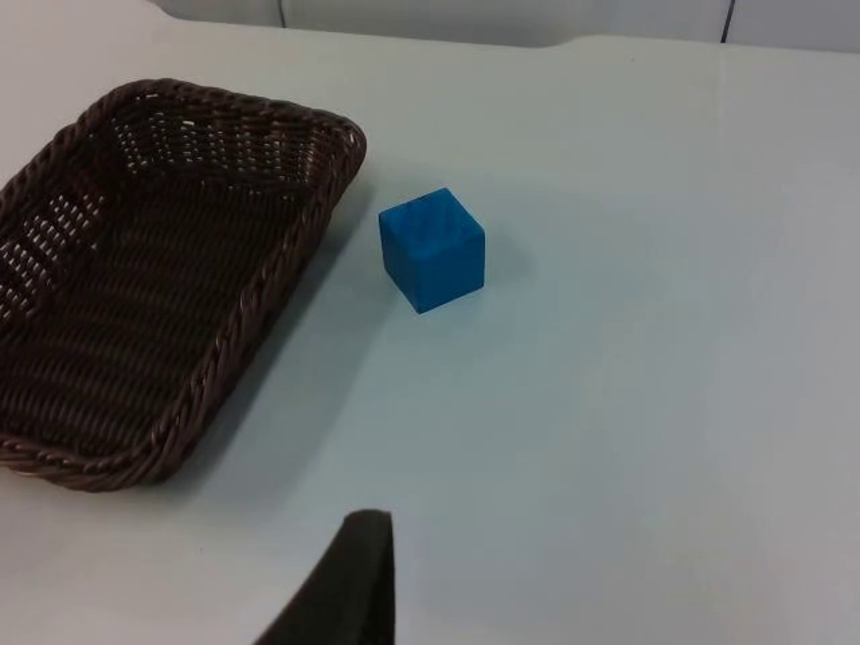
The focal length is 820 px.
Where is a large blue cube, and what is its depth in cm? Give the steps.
Pixel: (432, 249)
Endpoints: (412, 199), (456, 299)
Apparent span = √((456 - 412)² + (299 - 199)²) = 109 px
True span ≈ 6.7 cm
Distance = focal length × true span / apparent span = 820 × 6.7 / 109 = 50.4 cm
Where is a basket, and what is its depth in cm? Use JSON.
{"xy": [147, 268], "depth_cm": 52.6}
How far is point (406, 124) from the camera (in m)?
0.64
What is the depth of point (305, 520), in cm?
42.0
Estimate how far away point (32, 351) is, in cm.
47.1
